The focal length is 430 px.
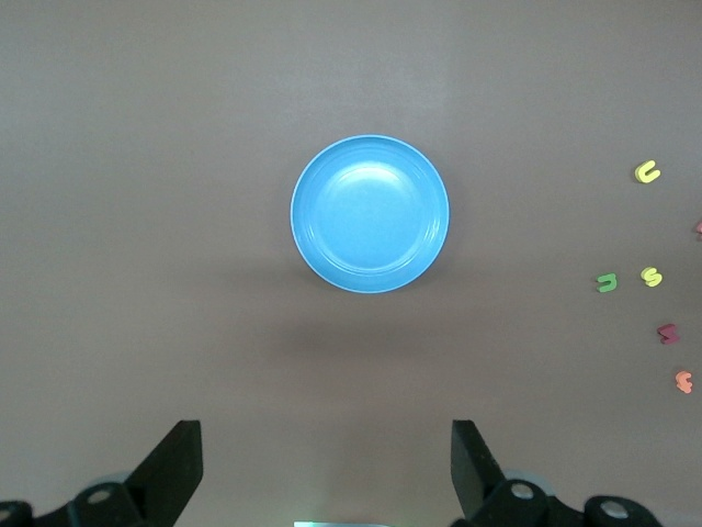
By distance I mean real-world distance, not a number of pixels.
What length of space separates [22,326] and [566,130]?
77.1cm

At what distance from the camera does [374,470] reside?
0.63m

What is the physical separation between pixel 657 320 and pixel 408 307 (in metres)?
0.34

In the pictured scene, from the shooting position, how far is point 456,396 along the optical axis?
0.61m

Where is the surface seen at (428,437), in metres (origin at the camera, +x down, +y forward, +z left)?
(0.247, 0.620, -0.108)

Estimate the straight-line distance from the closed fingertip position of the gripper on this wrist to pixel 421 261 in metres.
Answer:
0.40

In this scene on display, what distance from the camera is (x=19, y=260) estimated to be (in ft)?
1.85

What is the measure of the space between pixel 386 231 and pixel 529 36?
0.29m

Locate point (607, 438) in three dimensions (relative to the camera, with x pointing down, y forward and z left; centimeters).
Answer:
(25.1, 62.0, -37.2)

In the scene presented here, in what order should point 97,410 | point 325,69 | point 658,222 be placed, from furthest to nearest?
point 97,410
point 658,222
point 325,69

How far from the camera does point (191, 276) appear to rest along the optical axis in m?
0.57

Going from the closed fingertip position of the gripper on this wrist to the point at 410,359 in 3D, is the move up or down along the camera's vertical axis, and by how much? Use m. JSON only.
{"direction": "down", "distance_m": 0.065}

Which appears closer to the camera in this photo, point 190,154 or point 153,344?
point 190,154

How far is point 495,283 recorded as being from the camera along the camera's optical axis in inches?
22.45

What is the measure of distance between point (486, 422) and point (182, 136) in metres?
0.57

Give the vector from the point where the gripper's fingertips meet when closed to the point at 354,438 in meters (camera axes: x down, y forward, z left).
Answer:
(0.187, 0.456, -0.011)

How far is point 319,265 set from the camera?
1.790ft

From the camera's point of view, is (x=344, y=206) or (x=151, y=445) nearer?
(x=344, y=206)

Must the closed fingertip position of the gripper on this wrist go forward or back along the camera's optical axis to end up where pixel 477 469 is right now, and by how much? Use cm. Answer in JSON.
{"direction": "back", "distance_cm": 4.7}

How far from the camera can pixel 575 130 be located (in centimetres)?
52.7

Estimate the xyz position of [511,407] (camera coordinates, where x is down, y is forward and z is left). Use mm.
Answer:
(201, 609, -226)

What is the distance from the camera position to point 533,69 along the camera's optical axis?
0.51m

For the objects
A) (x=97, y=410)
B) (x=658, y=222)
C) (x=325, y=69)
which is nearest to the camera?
(x=325, y=69)

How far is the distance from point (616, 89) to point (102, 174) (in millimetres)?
653

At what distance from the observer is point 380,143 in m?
0.51

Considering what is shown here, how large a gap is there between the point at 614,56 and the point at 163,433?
30.84 inches

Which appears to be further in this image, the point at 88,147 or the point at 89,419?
the point at 89,419
